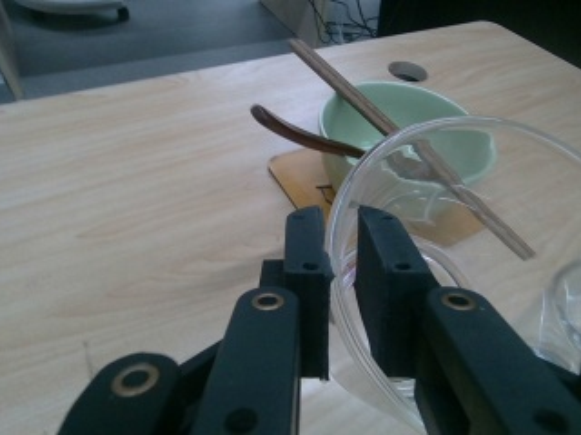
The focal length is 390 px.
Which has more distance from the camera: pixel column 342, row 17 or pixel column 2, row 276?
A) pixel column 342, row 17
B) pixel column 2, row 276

A) pixel column 342, row 17

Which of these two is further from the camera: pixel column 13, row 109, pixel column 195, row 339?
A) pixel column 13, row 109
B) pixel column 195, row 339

A) pixel column 13, row 109

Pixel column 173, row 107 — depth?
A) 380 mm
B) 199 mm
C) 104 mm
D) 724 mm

A) 380 mm

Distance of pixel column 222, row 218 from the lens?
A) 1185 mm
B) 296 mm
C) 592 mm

B) 296 mm

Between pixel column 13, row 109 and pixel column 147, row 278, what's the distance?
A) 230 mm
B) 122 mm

A) 230 mm

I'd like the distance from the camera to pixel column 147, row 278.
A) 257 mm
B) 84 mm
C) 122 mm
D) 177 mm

A) 257 mm

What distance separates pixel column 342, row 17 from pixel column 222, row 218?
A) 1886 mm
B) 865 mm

A) 1886 mm

